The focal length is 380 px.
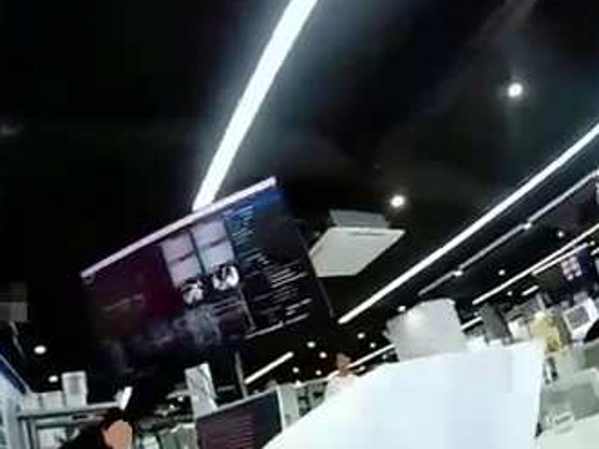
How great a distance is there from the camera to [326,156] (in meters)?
2.983

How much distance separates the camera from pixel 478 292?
19.996 feet

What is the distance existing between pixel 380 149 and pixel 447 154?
0.737 metres

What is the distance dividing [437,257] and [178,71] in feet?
12.293

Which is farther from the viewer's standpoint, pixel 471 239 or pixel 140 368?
pixel 471 239

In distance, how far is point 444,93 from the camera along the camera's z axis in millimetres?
2705

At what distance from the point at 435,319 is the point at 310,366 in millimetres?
2244

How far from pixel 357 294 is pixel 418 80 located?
323.9 centimetres

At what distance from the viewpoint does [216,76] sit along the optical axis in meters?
2.196

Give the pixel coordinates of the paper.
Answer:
[422, 442]

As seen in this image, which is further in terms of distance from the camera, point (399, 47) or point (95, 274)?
point (399, 47)

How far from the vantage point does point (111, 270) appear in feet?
2.960

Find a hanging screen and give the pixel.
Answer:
(205, 270)

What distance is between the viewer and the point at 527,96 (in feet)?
9.362

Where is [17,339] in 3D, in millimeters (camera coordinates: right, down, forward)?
(-3322, 1205, 3449)

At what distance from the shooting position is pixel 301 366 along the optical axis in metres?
5.082

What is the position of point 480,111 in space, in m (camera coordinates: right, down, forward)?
(1.554, -1.036, 2.931)

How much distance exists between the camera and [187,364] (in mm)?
828
